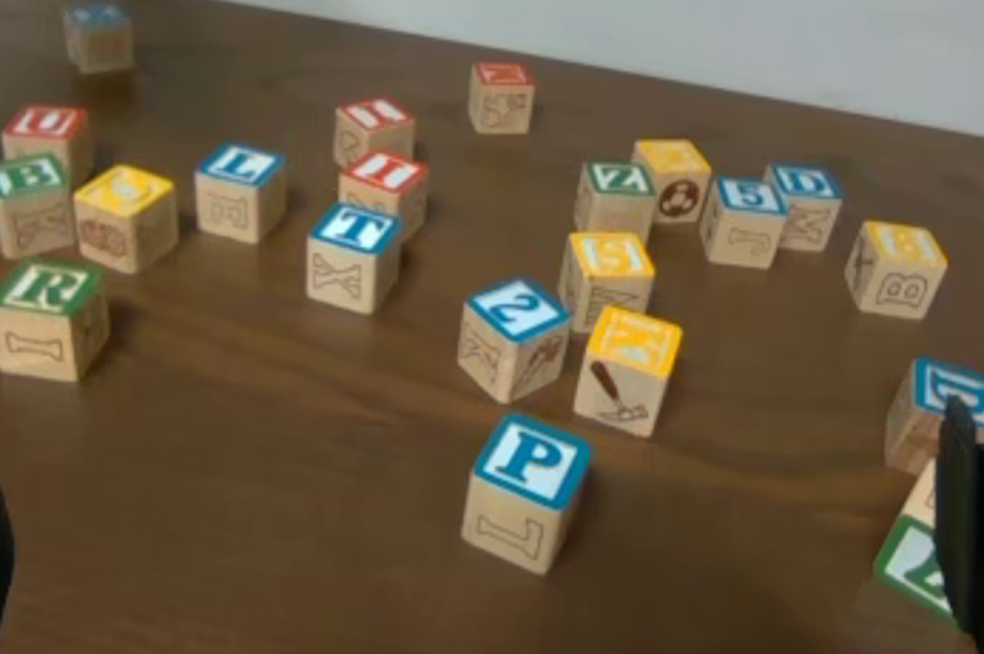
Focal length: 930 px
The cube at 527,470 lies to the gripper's right.
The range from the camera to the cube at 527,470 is 28 centimetres.
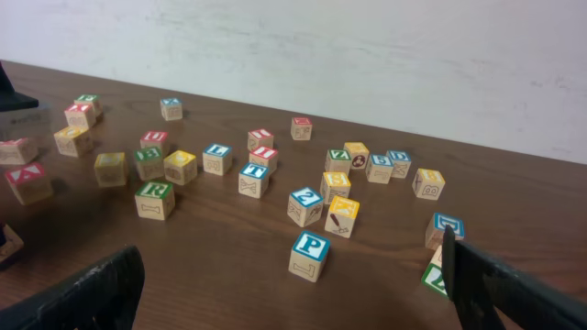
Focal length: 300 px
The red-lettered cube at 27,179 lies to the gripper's left.
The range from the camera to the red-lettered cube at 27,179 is 32 centimetres.
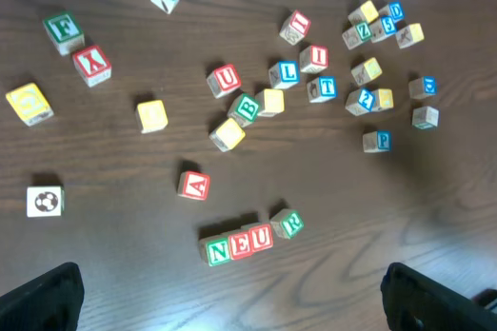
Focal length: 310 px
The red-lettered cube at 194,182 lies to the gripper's left.
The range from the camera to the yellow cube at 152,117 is 36 centimetres.
